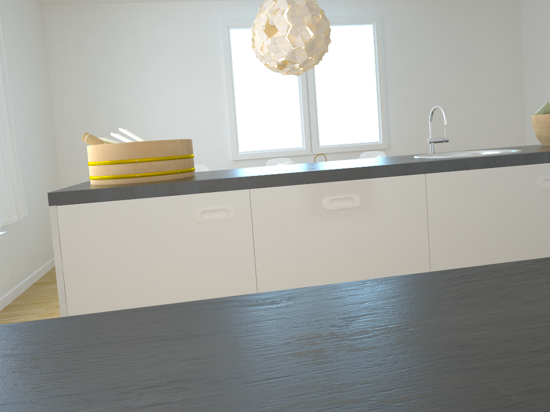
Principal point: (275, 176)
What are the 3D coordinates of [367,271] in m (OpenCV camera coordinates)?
(0.31, 0.32, 1.59)

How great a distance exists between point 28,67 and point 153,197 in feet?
12.3

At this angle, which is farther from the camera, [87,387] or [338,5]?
[338,5]

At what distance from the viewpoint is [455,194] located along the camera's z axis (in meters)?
1.63

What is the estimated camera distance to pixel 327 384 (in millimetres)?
184

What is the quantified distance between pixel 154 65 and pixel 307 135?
1900 millimetres

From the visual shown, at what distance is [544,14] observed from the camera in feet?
18.4

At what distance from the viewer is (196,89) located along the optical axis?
537 cm

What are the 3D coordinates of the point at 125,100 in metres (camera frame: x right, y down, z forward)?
(-1.65, -0.83, 5.25)

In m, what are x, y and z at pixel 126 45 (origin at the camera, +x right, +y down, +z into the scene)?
(-1.63, -1.43, 5.22)

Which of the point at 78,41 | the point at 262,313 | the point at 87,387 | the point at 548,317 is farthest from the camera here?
the point at 78,41

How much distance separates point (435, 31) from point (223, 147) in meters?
2.96

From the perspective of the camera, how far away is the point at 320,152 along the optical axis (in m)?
5.60

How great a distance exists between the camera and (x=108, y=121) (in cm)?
523

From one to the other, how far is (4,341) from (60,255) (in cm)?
128

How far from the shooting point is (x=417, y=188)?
1604 millimetres

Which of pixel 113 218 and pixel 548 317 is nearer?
pixel 548 317

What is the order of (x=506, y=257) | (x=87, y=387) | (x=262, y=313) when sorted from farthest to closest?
(x=506, y=257)
(x=262, y=313)
(x=87, y=387)

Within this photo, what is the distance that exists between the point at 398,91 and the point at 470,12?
1.35 meters

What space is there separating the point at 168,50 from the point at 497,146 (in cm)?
419

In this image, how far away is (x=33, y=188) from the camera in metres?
4.31

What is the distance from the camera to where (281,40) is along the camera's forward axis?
3.50 meters

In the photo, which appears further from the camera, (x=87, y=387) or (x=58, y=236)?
(x=58, y=236)
